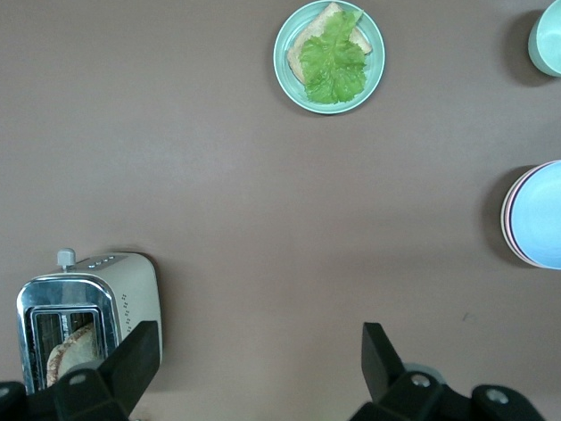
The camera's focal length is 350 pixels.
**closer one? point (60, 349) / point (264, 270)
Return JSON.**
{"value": "point (60, 349)"}

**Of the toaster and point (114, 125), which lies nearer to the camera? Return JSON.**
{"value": "toaster"}

